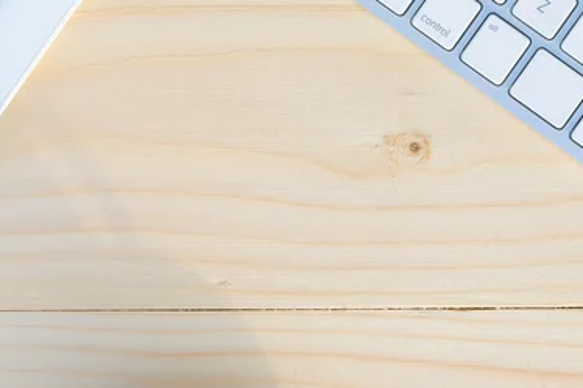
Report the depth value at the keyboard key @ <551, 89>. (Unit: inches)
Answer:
19.1
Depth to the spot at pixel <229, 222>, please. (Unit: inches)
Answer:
19.6
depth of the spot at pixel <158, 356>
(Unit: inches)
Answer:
19.5
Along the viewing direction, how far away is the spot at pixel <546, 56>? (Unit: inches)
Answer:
19.0
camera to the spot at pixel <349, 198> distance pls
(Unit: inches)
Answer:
19.6
